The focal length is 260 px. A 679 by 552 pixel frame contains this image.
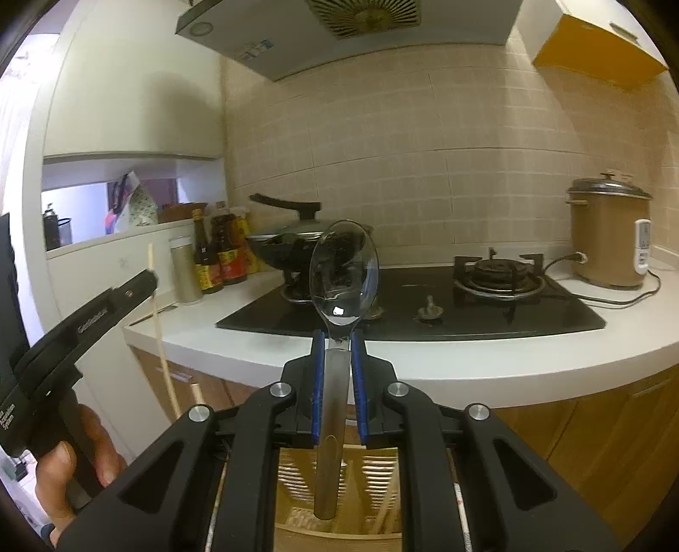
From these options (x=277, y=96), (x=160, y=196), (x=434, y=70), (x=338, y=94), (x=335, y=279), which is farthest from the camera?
(x=160, y=196)

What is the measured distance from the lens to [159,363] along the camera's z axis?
509 millimetres

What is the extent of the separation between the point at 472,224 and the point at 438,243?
0.129 meters

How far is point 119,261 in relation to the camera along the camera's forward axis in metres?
0.548

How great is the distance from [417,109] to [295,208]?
0.517m

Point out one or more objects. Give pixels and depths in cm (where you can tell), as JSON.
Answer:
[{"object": "chopstick", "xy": [160, 344]}, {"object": "wooden slatted utensil holder", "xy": [354, 505]}, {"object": "metal spoon", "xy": [343, 271], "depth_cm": 14.5}, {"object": "black gas hob", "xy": [425, 305]}, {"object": "brown rice cooker", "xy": [609, 237]}, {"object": "white counter", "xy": [468, 365], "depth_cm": 27.8}]

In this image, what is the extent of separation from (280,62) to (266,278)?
78.2cm

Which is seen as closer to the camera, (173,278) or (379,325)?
(379,325)

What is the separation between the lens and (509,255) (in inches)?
28.04

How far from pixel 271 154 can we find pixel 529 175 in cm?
90.7

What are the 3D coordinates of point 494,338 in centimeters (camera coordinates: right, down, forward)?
(22.1, 9.0, 32.2)

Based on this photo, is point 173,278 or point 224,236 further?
point 224,236

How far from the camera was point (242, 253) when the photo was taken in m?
0.900

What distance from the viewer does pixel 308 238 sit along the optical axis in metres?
0.466

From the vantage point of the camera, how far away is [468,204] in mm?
727

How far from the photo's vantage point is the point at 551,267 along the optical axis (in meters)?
0.563

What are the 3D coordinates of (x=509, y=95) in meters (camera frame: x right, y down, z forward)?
(0.551, -0.585, 0.567)

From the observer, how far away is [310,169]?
0.862 m
